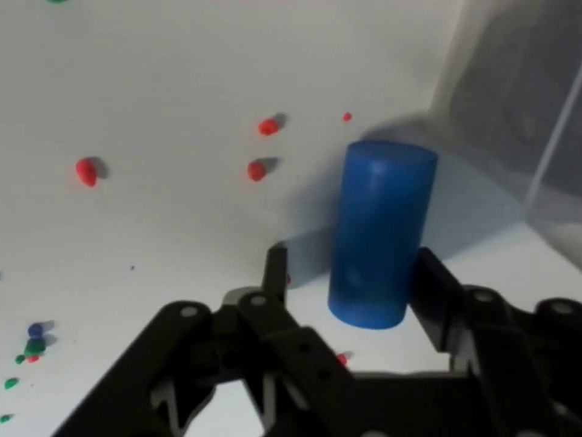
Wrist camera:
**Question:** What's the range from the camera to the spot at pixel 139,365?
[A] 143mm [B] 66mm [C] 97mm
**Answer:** [C] 97mm

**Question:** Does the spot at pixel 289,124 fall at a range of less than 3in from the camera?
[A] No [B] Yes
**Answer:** [A] No

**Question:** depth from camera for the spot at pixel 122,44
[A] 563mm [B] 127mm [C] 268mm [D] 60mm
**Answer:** [B] 127mm

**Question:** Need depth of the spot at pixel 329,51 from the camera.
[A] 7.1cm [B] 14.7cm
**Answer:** [B] 14.7cm

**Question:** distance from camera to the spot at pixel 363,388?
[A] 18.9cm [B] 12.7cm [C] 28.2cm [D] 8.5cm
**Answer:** [D] 8.5cm

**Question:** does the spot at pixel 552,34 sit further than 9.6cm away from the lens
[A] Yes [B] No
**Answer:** [A] Yes

